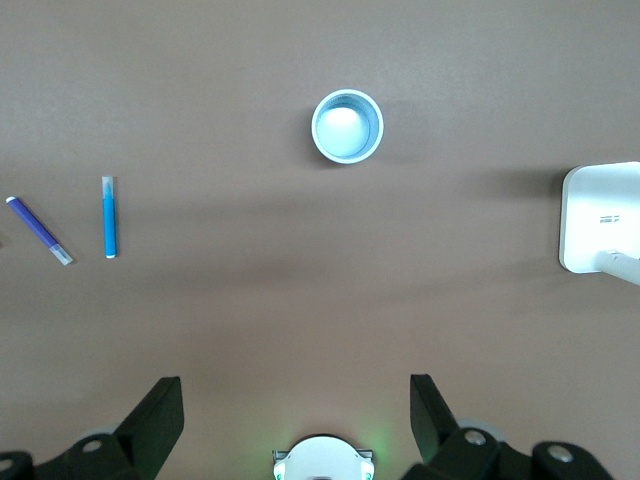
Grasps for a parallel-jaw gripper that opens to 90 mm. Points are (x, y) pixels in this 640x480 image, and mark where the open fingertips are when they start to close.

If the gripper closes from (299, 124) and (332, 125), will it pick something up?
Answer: Yes

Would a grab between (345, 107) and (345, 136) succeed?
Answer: No

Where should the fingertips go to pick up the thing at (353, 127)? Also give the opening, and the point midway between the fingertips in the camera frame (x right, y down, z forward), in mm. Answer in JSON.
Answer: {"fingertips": [[307, 123], [372, 95]], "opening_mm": 90, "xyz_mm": [22, -170, 499]}

